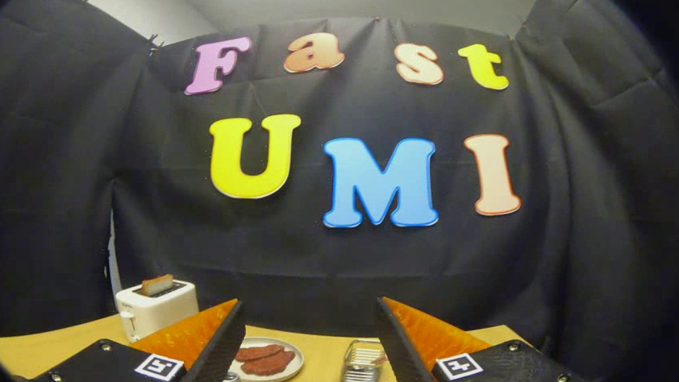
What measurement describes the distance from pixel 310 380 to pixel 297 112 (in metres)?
0.823

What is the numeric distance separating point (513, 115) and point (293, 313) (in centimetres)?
102.1

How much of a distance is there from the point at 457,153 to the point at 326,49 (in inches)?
24.50

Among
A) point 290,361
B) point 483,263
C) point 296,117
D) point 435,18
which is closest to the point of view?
point 290,361

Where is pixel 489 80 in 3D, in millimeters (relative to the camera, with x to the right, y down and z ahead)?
(563, -461, 771)

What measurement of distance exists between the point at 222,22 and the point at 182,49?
5.371 ft

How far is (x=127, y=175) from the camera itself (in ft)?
2.647

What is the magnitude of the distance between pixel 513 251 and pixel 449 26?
3.336 ft

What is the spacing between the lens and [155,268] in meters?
0.728

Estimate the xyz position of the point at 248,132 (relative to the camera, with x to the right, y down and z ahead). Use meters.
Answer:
(-0.286, -0.218, 0.793)

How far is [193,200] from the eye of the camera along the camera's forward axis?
76.4 centimetres

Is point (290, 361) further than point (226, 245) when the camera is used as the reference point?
No

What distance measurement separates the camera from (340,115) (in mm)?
781

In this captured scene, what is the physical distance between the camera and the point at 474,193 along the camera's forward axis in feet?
2.313

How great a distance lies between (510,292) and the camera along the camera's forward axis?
634mm

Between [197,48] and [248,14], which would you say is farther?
[248,14]

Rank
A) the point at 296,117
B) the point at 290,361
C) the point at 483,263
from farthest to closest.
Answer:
the point at 296,117 → the point at 483,263 → the point at 290,361

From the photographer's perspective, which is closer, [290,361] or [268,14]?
[290,361]

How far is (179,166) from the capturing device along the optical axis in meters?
0.791

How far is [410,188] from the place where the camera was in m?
0.723

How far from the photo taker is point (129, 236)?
0.757m

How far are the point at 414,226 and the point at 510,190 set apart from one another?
1.120 feet

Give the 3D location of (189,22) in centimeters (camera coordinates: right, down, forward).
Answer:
(-127.3, -179.3, 161.3)
